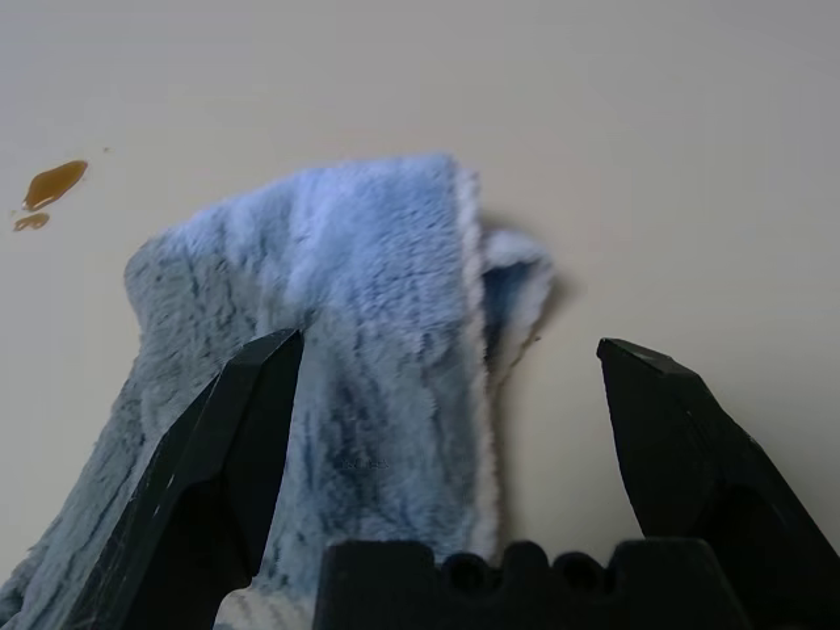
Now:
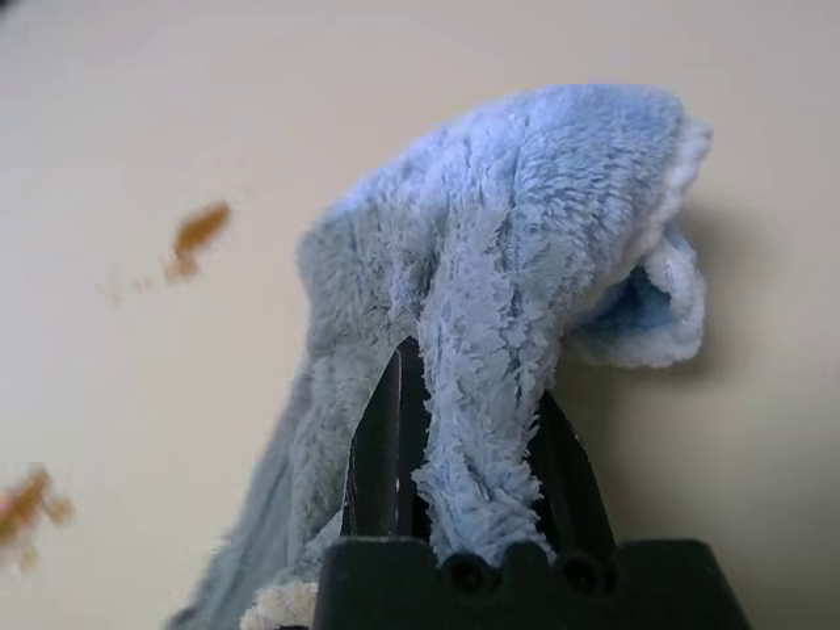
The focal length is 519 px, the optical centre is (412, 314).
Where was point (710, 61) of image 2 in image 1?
[481, 111]
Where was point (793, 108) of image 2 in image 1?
[526, 159]
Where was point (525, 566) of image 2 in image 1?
on the gripper
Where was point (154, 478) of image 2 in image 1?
out of view
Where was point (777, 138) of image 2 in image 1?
[511, 183]
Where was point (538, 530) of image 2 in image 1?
on the gripper
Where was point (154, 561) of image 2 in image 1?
out of view
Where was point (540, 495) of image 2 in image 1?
on the gripper
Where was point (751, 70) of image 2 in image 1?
[506, 123]
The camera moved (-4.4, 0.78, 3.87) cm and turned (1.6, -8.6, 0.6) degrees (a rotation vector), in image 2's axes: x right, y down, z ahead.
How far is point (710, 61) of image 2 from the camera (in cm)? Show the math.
Match in image 1: (481, 111)
Lens distortion: small
With the camera's turn undone = (481, 111) rotated by (-1.6, 8.6, -0.6) degrees = (559, 120)
Disparity in x = 559 - 710 = -151 px
Pixels from centre = 559 - 412 = 147 px
Depth = (focal length · move right - pixels from centre · move ahead) / disparity = (519 · (-4.4) - 147 · 3.87) / (-151) = (-2283.6 - 568.89) / (-151) = -2852.49 / (-151) = 18.9 cm
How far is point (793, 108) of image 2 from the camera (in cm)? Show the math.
Match in image 1: (526, 159)
Lens distortion: small
With the camera's turn undone = (526, 159) rotated by (-1.6, 8.6, -0.6) degrees = (608, 166)
Disparity in x = 608 - 793 = -185 px
Pixels from centre = 608 - 412 = 196 px
Depth = (focal length · move right - pixels from centre · move ahead) / disparity = (519 · (-4.4) - 196 · 3.87) / (-185) = (-2283.6 - 758.52) / (-185) = -3042.12 / (-185) = 16.4 cm
